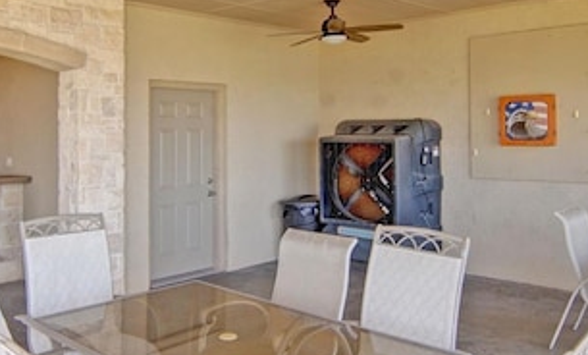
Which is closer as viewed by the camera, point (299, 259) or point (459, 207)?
point (299, 259)

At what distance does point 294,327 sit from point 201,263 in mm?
3858

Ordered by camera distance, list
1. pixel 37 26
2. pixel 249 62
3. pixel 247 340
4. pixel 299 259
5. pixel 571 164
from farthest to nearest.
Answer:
pixel 249 62 > pixel 571 164 > pixel 37 26 > pixel 299 259 > pixel 247 340

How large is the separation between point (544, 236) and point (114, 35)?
4.30 m

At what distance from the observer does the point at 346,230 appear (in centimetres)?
638

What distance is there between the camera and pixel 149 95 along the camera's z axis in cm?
578

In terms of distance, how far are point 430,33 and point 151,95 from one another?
9.53 feet

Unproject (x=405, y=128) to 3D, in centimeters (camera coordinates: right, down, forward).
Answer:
(109, -48, 612)

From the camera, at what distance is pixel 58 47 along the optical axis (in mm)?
4874

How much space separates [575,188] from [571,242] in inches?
72.3

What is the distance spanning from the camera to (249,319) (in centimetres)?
285

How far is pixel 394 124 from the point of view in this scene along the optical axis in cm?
625

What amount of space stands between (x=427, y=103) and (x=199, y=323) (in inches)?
172

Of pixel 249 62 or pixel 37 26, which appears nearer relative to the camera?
pixel 37 26

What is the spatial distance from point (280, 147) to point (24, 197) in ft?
9.08

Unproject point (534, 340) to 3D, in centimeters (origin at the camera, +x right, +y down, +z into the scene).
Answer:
(169, 115, 436)

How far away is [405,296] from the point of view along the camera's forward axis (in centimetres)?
274

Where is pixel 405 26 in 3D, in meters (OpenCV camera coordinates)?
(1.17, -1.59, 6.58)

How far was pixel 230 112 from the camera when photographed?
21.2 ft

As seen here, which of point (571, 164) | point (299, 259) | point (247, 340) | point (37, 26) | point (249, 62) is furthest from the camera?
point (249, 62)

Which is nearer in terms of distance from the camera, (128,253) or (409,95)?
(128,253)

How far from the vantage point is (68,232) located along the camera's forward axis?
10.7 feet

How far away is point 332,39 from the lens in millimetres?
5418
